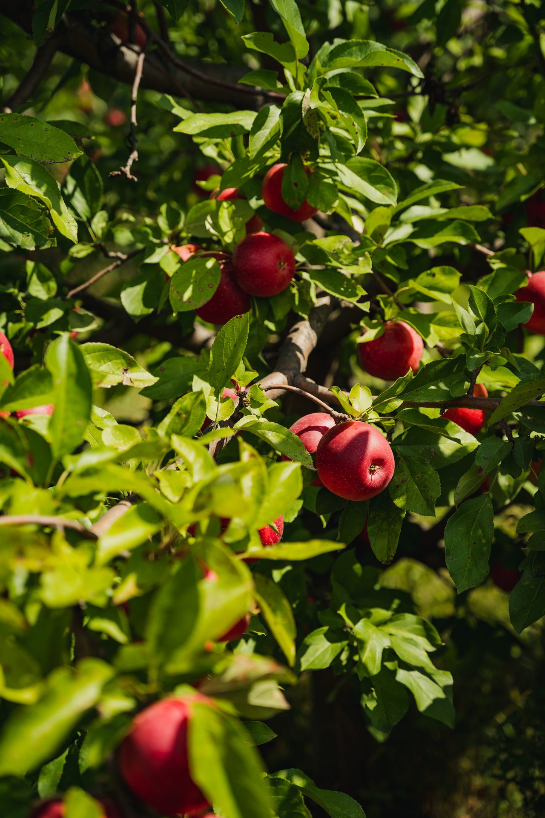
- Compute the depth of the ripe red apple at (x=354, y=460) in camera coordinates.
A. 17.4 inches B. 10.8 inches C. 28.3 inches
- C. 28.3 inches
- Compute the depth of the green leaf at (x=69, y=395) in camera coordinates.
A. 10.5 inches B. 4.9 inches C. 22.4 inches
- C. 22.4 inches
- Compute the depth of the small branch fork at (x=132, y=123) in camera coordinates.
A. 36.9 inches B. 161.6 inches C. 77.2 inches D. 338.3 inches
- A. 36.9 inches
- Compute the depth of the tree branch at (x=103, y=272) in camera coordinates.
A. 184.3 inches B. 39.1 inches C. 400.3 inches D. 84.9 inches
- B. 39.1 inches
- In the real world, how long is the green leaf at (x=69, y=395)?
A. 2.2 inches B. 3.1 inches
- B. 3.1 inches
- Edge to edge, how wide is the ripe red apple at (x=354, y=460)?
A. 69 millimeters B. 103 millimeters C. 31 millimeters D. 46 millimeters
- A. 69 millimeters
